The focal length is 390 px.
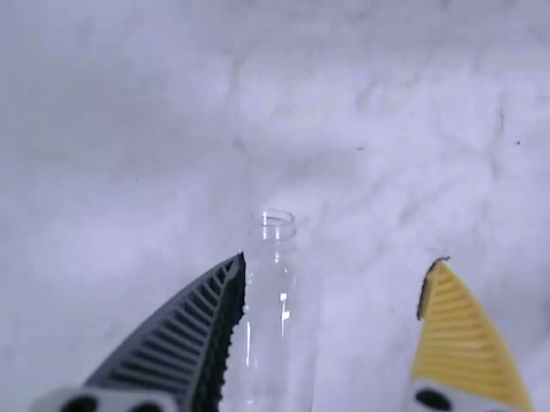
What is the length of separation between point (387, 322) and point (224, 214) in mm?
94

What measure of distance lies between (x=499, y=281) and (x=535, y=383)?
6.8 cm

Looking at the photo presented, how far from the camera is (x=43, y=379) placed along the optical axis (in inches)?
7.28

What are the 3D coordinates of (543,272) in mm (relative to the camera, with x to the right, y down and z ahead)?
(126, 31, 183)

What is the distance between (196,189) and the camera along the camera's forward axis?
16.4 centimetres

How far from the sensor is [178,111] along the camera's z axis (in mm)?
155

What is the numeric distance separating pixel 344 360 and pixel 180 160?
0.407ft

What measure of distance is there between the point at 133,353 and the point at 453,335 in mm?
75

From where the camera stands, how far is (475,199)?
0.171 metres

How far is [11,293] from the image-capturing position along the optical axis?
0.565 ft

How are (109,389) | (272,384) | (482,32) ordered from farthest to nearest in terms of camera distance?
(272,384)
(482,32)
(109,389)

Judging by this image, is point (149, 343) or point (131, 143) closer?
point (149, 343)

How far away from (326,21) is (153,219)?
0.106 m

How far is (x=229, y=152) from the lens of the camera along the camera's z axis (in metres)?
0.161

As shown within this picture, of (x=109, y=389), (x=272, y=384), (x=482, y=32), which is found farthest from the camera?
(x=272, y=384)

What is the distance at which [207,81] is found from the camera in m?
0.152

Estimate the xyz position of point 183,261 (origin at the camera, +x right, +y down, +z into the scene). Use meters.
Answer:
(-0.041, 0.024, 0.173)

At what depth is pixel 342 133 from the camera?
0.161 metres

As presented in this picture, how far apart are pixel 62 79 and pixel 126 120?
28 millimetres

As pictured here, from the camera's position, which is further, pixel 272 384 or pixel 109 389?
pixel 272 384

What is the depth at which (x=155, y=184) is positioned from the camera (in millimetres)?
163

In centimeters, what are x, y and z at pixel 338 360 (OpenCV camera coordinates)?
(3.1, 7.6, 19.1)

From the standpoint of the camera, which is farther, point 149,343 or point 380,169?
point 380,169
